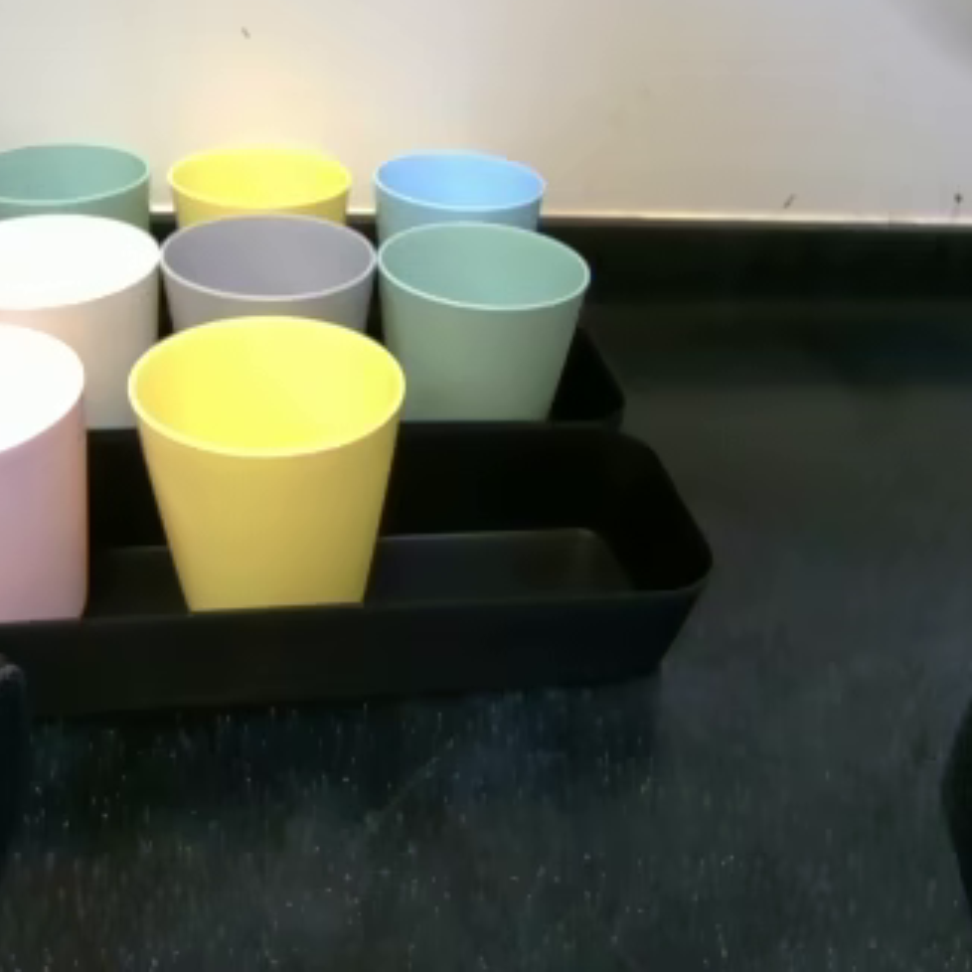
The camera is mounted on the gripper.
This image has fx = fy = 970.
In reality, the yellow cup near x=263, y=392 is six centimetres wide.
